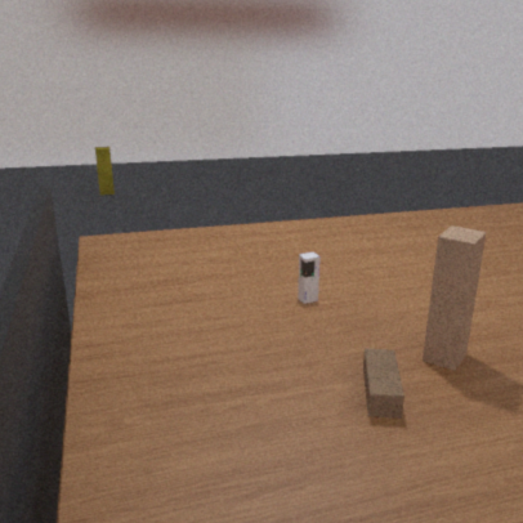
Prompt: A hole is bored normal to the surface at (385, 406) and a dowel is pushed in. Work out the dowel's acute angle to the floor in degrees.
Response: 0 deg

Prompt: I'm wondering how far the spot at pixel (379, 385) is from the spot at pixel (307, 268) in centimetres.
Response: 28.0 cm

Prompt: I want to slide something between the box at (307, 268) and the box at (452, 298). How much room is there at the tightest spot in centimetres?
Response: 20.2 cm

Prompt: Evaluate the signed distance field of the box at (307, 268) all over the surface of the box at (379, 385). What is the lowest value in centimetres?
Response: 19.7 cm

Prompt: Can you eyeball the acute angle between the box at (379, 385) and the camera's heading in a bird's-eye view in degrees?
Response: 6 deg

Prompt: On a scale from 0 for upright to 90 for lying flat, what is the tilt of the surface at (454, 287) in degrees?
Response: 0 deg

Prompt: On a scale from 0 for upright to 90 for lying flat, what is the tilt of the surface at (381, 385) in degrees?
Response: 90 deg

